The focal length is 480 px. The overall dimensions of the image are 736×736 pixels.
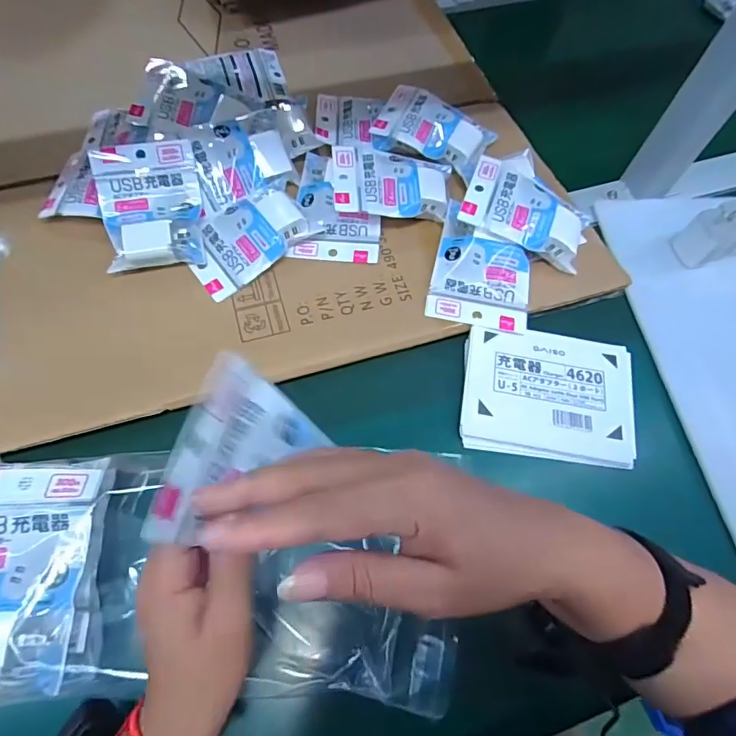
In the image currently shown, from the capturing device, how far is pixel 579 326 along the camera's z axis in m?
0.478

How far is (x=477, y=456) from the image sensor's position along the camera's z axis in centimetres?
43.1

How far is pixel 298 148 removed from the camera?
0.541 metres

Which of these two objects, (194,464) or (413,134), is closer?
(194,464)

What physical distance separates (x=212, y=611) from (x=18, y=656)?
147 millimetres

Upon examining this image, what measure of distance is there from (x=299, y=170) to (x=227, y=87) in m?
0.141

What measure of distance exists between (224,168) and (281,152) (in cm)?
6.5

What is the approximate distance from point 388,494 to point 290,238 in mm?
355

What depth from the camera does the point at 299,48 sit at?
24.99 inches

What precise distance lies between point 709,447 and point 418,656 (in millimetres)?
315

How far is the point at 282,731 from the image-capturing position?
1.105ft

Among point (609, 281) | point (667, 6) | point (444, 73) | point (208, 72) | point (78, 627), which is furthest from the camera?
point (667, 6)

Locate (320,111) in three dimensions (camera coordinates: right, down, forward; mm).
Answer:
(-58, -310, 563)

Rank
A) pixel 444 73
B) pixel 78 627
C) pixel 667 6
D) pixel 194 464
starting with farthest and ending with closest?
pixel 667 6
pixel 444 73
pixel 78 627
pixel 194 464

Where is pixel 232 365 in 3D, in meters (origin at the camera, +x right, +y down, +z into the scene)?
(-0.072, -0.002, 0.249)

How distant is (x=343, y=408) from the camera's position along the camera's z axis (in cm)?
42.5

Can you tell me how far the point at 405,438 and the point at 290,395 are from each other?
0.107 m

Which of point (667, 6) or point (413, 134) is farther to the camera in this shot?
point (667, 6)

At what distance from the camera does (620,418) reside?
1.434 feet

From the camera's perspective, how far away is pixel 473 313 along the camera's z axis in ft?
1.529

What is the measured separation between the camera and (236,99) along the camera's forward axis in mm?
544

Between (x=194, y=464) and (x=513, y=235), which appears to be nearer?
(x=194, y=464)

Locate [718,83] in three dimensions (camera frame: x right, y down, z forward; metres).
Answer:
(0.329, -0.268, 0.448)
